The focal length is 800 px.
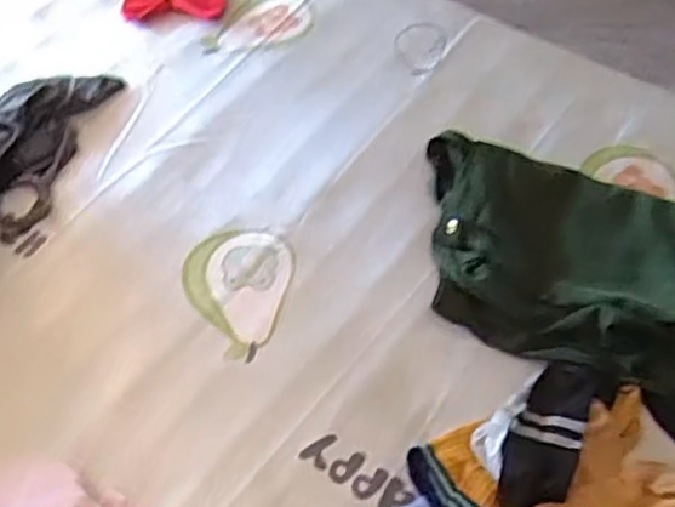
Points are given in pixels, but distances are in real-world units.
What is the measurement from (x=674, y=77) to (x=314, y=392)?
143.2cm

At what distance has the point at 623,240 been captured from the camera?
96.8cm

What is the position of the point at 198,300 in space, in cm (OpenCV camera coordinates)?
(-17.3, 5.8, 100.1)

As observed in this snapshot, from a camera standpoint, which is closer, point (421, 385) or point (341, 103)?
point (421, 385)

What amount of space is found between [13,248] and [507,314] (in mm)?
649

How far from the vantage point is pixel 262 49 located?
127.2 centimetres

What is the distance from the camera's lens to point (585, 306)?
93.3 centimetres

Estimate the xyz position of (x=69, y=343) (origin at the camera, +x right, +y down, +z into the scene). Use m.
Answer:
(-0.325, 0.110, 0.980)

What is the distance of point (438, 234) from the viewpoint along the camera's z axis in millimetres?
1029

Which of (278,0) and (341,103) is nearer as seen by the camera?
(341,103)

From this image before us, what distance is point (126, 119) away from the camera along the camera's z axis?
4.022 ft

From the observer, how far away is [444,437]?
0.889 m

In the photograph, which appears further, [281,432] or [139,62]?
[139,62]

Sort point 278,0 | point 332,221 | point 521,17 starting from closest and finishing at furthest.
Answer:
point 332,221
point 278,0
point 521,17

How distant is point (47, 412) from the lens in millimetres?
928

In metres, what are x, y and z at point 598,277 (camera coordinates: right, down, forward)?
(0.313, 0.028, 0.952)

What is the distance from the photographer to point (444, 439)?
888mm

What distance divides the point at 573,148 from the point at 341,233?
366 mm

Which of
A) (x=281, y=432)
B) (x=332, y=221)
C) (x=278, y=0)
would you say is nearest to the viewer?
(x=281, y=432)

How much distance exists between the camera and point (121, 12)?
1.298 m

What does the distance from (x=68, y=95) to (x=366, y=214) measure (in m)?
0.482

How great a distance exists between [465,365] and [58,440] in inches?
18.56

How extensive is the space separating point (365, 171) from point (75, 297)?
0.417 m
